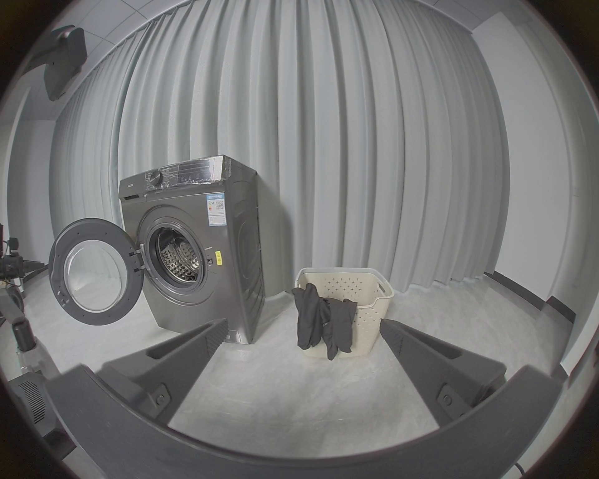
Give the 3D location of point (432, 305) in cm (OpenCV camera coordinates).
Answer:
(93.8, 47.2, 89.9)

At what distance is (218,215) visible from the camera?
521 millimetres

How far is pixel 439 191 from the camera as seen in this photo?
0.877 meters

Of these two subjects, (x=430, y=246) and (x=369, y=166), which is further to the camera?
(x=430, y=246)

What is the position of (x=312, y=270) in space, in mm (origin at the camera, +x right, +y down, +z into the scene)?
(61, 154, 782)

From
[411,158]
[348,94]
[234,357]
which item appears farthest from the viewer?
[411,158]

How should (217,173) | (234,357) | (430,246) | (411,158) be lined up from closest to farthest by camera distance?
(217,173) < (234,357) < (411,158) < (430,246)

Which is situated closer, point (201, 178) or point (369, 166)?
point (201, 178)

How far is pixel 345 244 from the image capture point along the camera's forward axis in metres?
1.022

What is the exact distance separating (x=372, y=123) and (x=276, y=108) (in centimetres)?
58.0

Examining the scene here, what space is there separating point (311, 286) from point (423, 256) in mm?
1019

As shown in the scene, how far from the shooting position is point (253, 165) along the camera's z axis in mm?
896

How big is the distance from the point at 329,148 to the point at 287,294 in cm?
101.1

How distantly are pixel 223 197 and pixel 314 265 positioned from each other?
76.3 centimetres

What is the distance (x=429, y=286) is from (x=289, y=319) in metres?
1.143

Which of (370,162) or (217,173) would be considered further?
(370,162)

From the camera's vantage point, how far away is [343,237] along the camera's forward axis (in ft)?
3.318

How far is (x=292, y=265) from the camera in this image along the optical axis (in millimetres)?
1044

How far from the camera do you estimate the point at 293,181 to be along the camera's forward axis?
2.921 feet

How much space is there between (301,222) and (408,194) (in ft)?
2.402

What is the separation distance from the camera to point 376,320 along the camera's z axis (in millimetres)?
562

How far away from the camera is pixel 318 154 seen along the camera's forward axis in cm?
89.5

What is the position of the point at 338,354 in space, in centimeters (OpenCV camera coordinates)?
(17.0, 51.7, 61.8)
